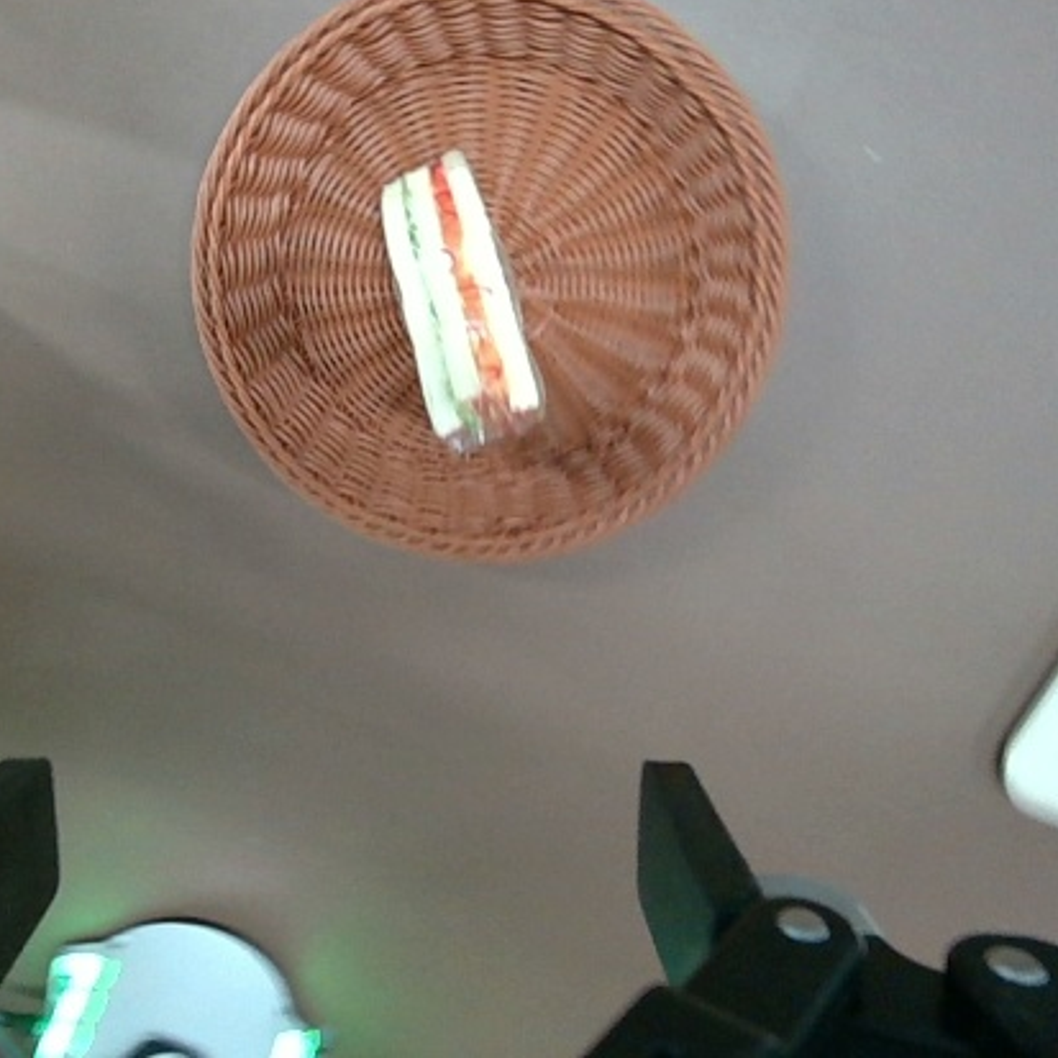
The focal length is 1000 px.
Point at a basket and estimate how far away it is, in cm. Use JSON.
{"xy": [628, 382], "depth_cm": 54.3}
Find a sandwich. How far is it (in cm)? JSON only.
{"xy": [459, 303], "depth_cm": 45.8}
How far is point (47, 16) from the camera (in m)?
0.519
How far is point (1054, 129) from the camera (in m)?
0.503
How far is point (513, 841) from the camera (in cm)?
65.4
